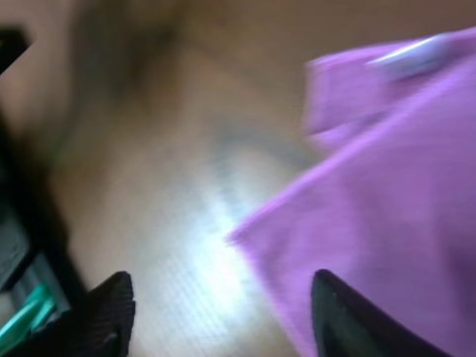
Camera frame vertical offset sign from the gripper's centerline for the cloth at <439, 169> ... Up
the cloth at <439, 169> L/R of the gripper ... Right
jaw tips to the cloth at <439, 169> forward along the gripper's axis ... 7 cm
